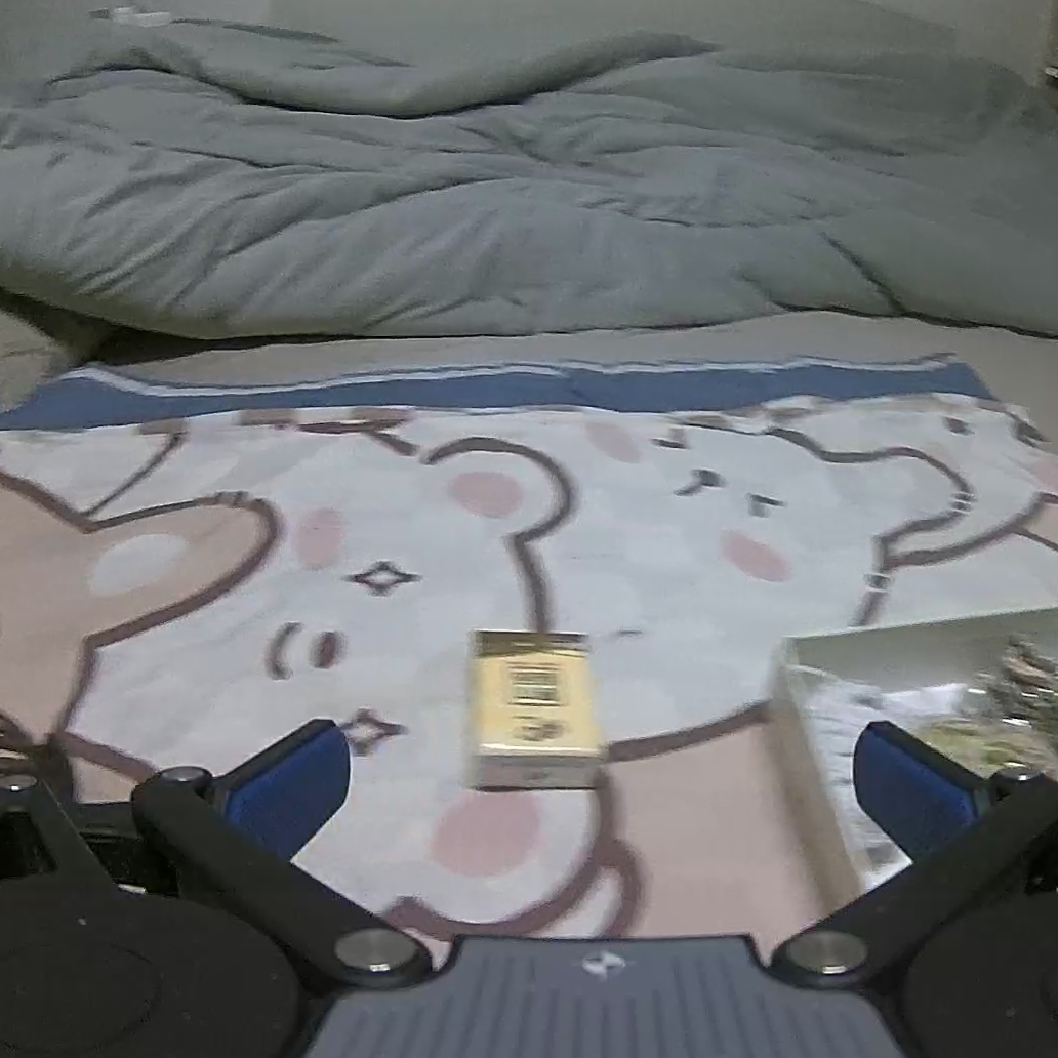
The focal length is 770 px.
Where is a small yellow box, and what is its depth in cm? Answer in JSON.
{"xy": [537, 711], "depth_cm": 32.2}
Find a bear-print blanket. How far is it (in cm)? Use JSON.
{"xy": [194, 581], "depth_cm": 38.5}
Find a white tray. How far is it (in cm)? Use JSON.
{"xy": [993, 627], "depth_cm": 36.8}
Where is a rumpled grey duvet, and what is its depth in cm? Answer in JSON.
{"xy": [501, 192], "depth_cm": 69.0}
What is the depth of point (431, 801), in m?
0.306
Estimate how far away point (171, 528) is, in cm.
41.1
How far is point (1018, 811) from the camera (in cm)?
8.2
